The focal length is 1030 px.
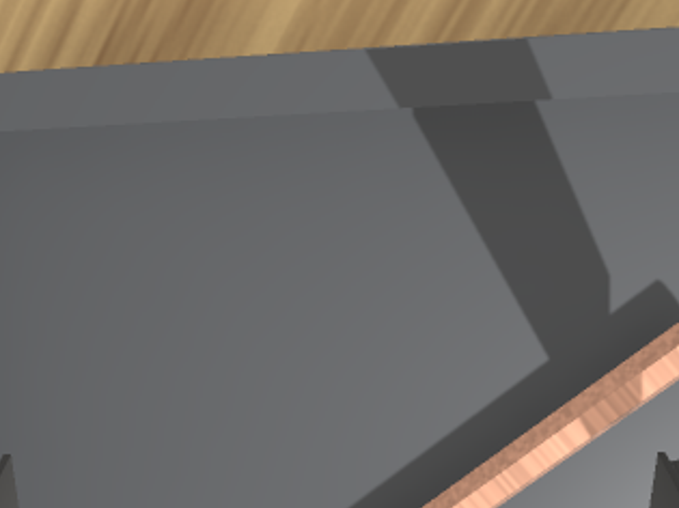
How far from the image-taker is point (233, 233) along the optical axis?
147mm

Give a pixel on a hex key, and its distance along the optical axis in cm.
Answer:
[492, 491], 14.4 cm

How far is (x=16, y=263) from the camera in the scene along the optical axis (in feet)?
0.500

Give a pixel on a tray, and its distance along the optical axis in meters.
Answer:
[486,267], 0.143 meters

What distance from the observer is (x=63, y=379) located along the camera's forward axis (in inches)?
6.12

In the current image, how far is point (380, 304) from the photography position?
0.146 m

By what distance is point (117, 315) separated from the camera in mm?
152
